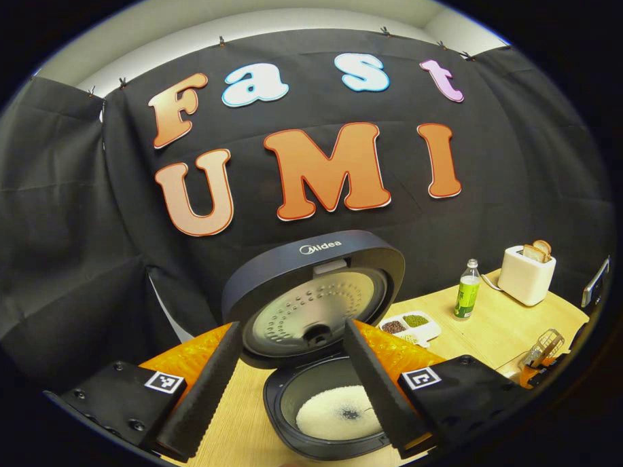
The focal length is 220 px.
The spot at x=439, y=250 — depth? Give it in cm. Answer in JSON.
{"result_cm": 66.8}
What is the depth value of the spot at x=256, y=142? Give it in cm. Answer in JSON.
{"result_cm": 58.9}
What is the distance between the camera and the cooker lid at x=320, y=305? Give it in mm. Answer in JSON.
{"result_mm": 241}
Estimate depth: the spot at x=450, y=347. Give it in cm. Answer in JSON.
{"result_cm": 41.0}
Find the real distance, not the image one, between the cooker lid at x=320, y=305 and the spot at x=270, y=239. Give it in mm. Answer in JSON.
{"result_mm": 455}
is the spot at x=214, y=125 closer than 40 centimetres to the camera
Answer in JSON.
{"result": false}
